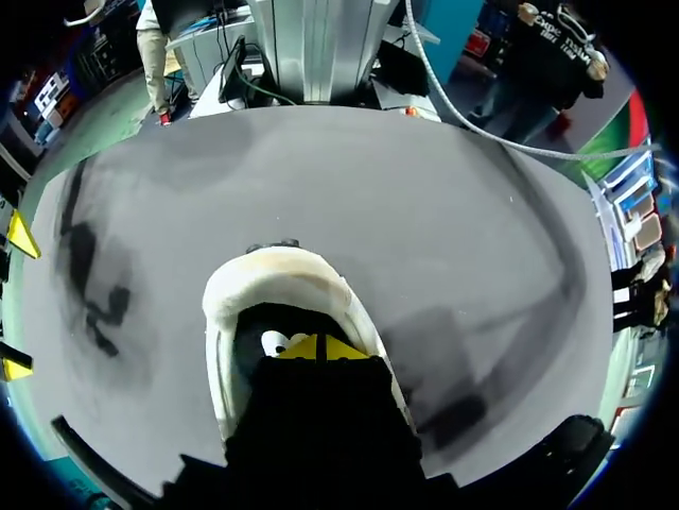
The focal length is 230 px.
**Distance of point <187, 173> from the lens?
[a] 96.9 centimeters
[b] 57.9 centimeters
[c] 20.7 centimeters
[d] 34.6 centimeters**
c

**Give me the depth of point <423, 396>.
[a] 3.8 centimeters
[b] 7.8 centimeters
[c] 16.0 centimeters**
c

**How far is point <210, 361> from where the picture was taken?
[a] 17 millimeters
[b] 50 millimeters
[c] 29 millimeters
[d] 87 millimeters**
d

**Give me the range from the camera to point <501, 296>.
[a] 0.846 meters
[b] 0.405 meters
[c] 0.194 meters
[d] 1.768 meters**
c

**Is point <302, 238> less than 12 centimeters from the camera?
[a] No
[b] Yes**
a

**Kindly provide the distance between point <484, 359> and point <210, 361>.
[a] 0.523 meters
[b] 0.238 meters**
b

